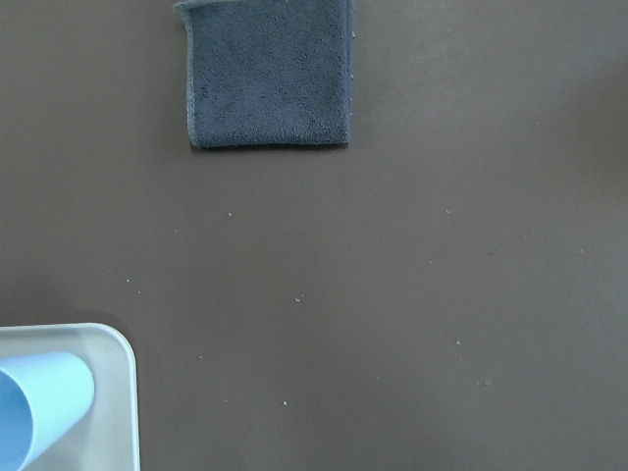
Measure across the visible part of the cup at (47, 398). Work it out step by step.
Real span ≈ 6.7 cm
Edges: (47, 353), (47, 447)
Span in the image = 447 - 353 = 94 px
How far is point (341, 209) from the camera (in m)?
0.344
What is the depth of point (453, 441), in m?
0.328
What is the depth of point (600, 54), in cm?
33.3
